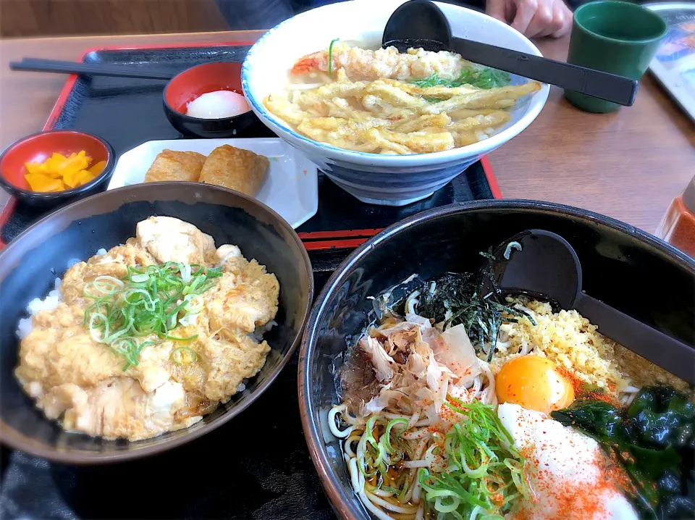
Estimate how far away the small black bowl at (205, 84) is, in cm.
50.9
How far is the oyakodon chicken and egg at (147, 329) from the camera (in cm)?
30.1
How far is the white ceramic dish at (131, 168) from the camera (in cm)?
45.0
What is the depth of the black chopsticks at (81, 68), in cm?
52.2
